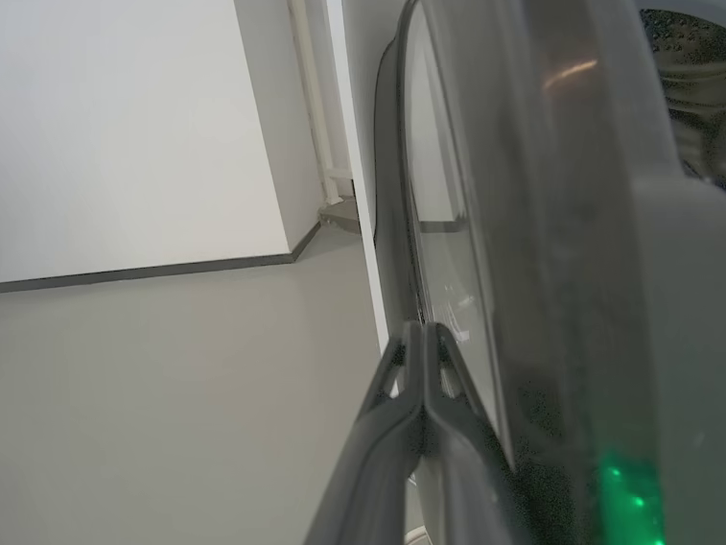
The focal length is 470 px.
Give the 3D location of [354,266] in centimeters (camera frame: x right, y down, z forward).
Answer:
(-2.3, -2.1, 153.5)

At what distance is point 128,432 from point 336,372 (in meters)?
0.397

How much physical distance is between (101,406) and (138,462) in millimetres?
232

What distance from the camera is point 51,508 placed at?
77.3 cm

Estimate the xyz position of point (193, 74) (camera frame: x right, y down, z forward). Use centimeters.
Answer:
(-45.2, -53.2, 127.7)

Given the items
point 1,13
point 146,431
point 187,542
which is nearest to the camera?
point 187,542

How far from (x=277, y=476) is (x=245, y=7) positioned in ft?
3.748

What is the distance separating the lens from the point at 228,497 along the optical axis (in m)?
0.736

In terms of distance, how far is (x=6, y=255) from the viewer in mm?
1540

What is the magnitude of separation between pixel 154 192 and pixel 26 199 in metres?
0.389

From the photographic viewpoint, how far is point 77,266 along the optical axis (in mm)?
1544

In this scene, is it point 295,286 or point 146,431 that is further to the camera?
point 295,286

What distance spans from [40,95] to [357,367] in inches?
45.28

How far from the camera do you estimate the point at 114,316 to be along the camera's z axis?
1407 millimetres

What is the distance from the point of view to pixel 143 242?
1.500m

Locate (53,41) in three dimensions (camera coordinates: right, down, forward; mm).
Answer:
(-811, -606, 1259)

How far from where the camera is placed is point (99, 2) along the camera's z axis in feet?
3.975

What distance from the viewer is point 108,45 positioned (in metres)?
1.256

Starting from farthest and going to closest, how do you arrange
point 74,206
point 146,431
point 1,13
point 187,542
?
point 74,206
point 1,13
point 146,431
point 187,542

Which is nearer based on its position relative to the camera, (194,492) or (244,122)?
(194,492)

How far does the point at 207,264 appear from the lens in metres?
1.541

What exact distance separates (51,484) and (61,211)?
3.014ft
